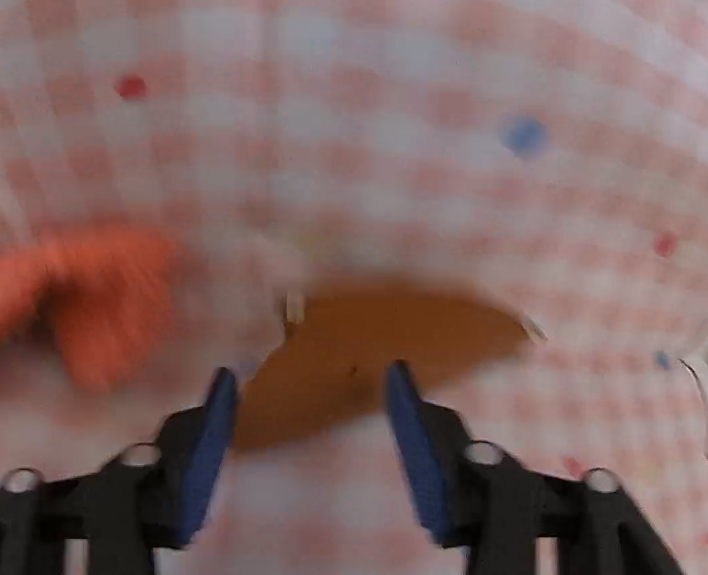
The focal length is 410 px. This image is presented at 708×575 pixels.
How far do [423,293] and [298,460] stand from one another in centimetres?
9.1

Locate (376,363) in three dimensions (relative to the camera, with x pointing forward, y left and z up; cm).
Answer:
(15.1, -0.9, -2.8)

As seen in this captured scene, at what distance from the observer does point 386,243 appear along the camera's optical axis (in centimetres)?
16.8

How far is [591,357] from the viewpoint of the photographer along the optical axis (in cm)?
20.0

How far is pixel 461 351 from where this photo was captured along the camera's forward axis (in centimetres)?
17.2

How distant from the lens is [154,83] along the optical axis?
0.350 ft

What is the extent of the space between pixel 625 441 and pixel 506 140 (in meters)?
0.160

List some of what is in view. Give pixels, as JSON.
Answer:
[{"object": "brown leaf-shaped scrap", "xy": [377, 361]}]

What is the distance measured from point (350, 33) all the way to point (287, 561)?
156 mm

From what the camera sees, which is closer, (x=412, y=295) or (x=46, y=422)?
(x=46, y=422)

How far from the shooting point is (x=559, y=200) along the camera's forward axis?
151 millimetres

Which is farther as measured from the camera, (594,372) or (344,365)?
(594,372)

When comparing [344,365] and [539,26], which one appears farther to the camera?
[344,365]

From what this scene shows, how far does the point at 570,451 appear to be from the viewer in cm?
16.1

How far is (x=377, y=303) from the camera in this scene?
0.566 ft

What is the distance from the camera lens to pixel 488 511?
0.205 feet

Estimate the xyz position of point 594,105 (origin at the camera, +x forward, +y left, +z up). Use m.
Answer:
(0.120, -0.088, 0.064)

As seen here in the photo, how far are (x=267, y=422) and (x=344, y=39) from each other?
0.122 m
